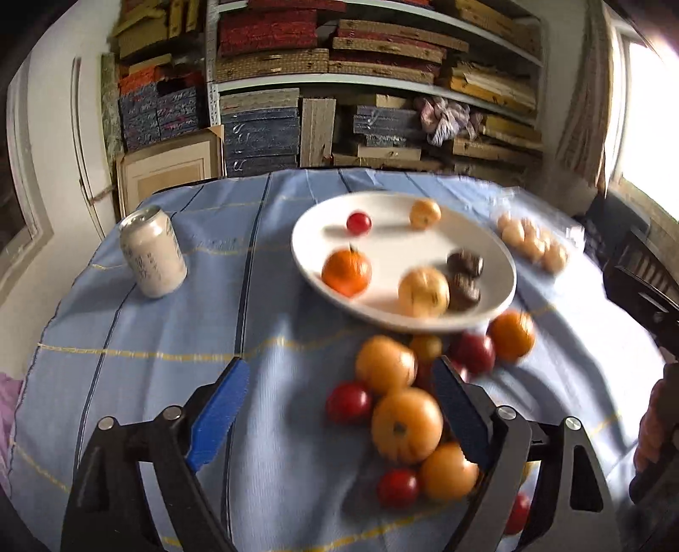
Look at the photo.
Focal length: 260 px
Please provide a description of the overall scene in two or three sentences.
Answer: A cloth-covered table holds a can, a dish and an assortment of round orange, yellow and red produce, some in the dish and some directly on the cloth. Behind the table, shelves are stacked with many boxes, and a window lets in bright light on the right. Two dark gripper fingers extend into the foreground.
Nearer to camera: the blue tablecloth at 170,331, or the spot at pixel 155,151?
Answer: blue tablecloth at 170,331
The cherry tomato at 359,223 closer than the mandarin at 347,272?
Answer: No
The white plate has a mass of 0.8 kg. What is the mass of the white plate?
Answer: The mass of the white plate is 0.8 kg.
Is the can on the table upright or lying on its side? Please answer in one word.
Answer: Upright
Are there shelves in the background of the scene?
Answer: Yes, there are shelves in the background.
At what distance from the camera does the white plate at 507,272 appear (mm)? Just the number.
Answer: 251
